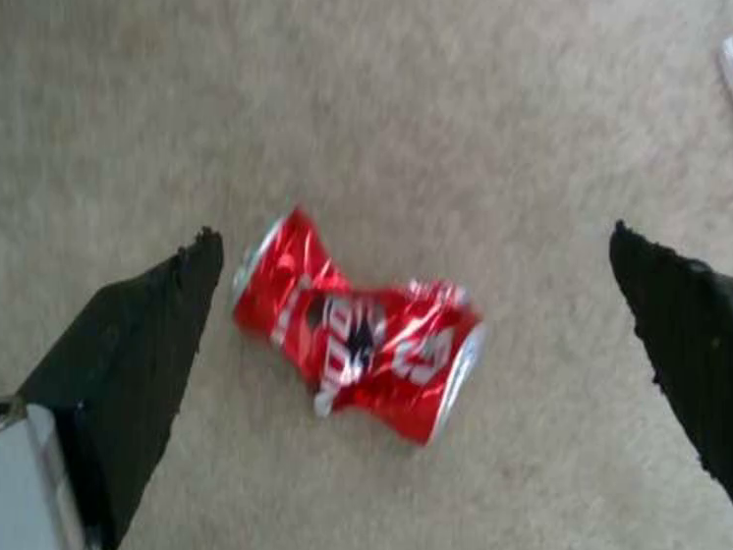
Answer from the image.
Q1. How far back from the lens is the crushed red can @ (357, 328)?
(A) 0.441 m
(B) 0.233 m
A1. (B)

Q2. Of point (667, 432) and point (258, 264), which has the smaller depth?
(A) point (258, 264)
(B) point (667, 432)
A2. (A)

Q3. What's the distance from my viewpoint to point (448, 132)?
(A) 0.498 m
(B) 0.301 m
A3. (B)

